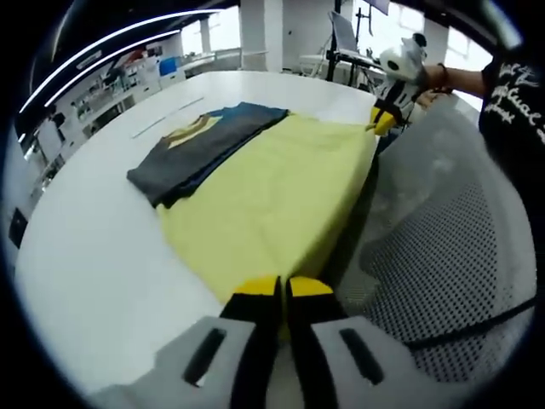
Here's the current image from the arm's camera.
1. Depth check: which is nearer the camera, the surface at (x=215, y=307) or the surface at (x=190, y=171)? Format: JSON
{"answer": "surface at (x=215, y=307)"}
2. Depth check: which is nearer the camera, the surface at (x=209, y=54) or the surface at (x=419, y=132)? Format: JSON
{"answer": "surface at (x=419, y=132)"}
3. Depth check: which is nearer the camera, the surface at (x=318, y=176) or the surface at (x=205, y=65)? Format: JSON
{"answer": "surface at (x=318, y=176)"}
